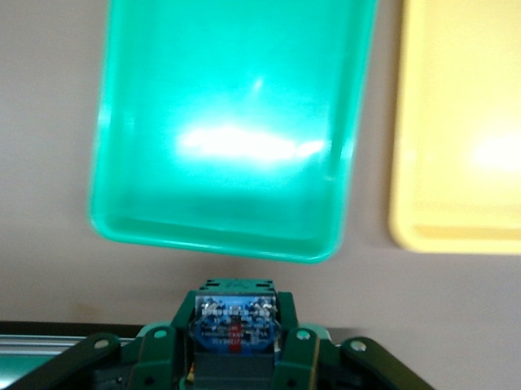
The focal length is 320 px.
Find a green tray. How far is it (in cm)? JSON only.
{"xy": [232, 97], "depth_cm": 33.0}
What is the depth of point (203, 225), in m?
0.338
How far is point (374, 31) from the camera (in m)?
0.335
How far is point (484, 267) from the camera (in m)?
0.366
